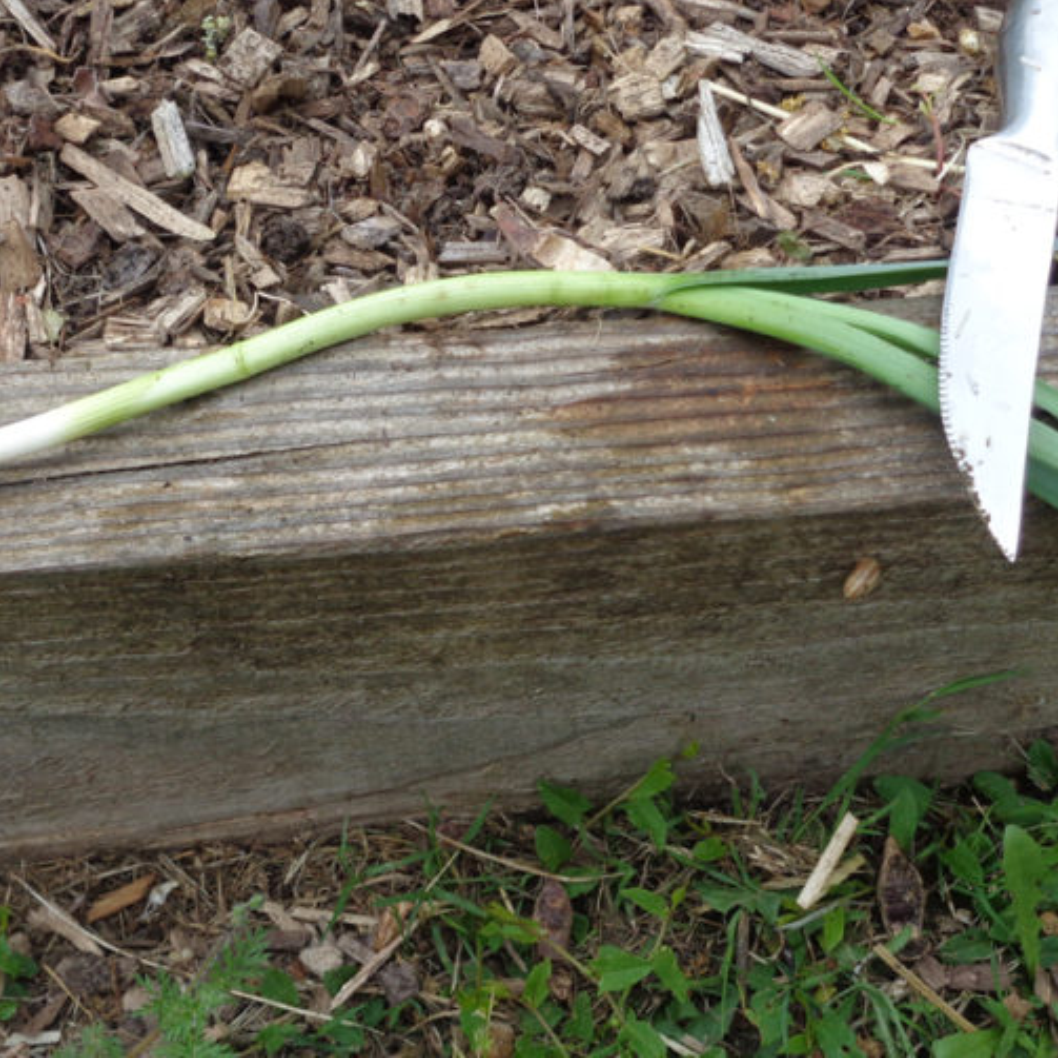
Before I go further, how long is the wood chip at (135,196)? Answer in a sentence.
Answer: I'd say 2.7 inches.
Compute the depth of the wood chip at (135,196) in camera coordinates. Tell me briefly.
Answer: Roughly 26.8 inches.
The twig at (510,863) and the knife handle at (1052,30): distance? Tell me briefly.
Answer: approx 14.9 inches
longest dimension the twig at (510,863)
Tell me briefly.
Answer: Looks like 3.2 inches.
